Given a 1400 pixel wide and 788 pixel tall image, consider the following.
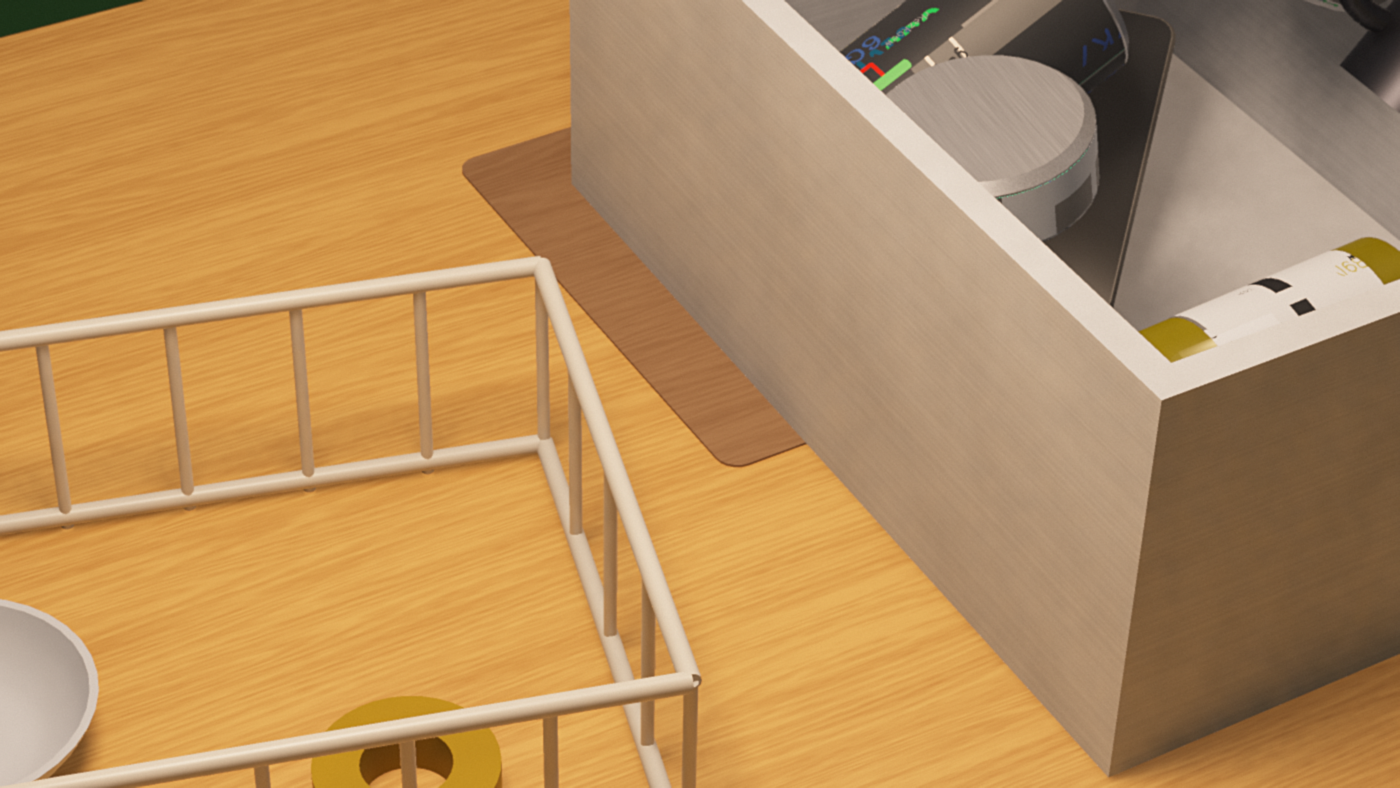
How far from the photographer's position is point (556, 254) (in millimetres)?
1344

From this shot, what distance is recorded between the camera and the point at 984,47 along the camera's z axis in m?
1.24

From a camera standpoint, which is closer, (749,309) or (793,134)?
(793,134)

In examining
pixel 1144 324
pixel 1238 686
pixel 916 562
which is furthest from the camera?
pixel 1144 324

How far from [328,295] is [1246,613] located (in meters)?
0.35

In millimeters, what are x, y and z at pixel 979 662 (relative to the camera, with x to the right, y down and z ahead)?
(101, 97, 1161)

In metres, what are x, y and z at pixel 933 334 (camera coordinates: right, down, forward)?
(0.082, -0.021, 1.130)

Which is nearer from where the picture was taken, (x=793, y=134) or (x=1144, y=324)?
(x=793, y=134)

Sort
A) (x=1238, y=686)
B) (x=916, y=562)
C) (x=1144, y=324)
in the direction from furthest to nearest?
(x=1144, y=324)
(x=916, y=562)
(x=1238, y=686)

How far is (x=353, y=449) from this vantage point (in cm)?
124.7

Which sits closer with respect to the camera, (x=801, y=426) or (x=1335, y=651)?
(x=1335, y=651)

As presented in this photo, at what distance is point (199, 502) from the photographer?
121.4 centimetres

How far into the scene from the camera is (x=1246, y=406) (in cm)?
103.3

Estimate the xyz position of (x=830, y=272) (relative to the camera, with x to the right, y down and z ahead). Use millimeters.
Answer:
(48, -45, 1187)

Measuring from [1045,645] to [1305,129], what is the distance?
36.1cm

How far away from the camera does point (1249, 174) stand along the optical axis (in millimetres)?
1392

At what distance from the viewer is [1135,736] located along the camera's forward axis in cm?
111.0

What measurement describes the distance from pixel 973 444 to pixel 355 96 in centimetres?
42.1

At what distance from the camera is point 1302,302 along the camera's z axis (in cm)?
113.1

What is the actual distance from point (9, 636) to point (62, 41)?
0.41 meters

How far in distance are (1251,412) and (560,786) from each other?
0.888 feet

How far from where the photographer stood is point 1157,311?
4.317 ft

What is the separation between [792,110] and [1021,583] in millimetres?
193
